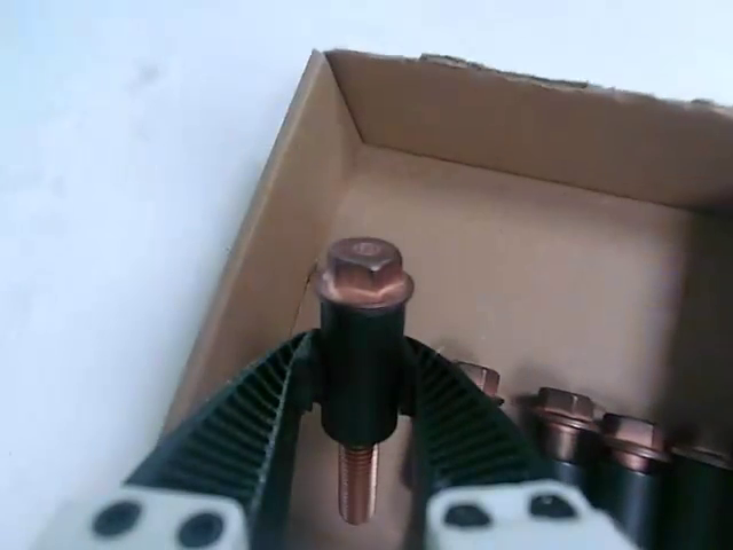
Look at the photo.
[request] How do the cardboard box at x=258, y=276 and the copper bolt at x=363, y=274 compare, which is closer to the camera? Answer in JSON.
[reply] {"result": "copper bolt"}
[request] What's the depth of the spot at pixel x=657, y=127 in this frame? I need it in mm. Answer in JSON.
[reply] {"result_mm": 153}
[request] What depth would a depth sensor at the camera report for the spot at pixel x=528, y=45? I need it in mm. Answer in JSON.
[reply] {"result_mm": 212}
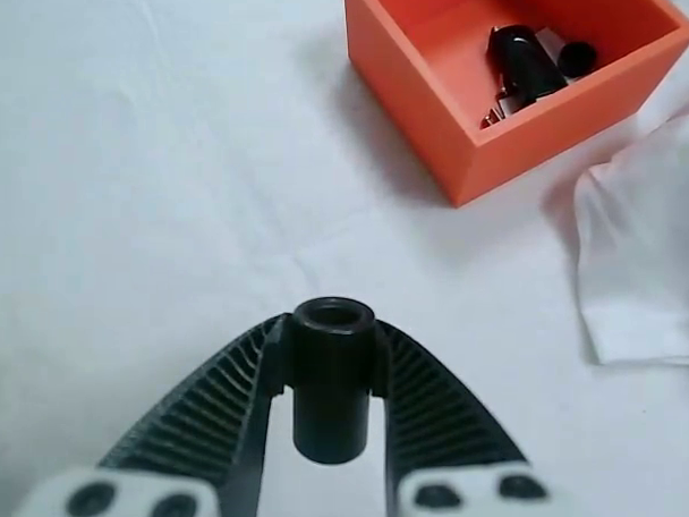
[request] How do the black sleeve at x=332, y=382 and the orange bin at x=451, y=134 compare, which is closer to the camera? Answer in JSON.
[reply] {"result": "black sleeve"}
[request] What's the depth of the spot at pixel x=96, y=506 in this frame? I need it in mm. Answer in JSON.
[reply] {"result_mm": 71}
[request] What depth would a depth sensor at the camera report for the spot at pixel x=195, y=167? I need it in mm. Answer in JSON.
[reply] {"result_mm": 239}
